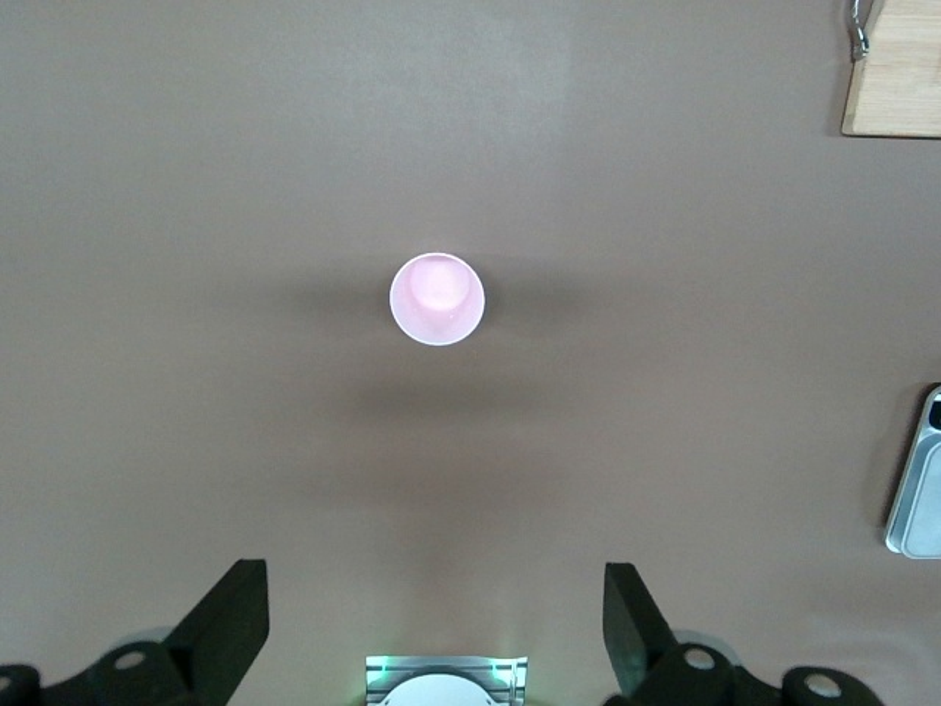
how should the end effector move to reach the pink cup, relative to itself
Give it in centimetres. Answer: Left by 2.4cm, up by 8.7cm, forward by 37.3cm
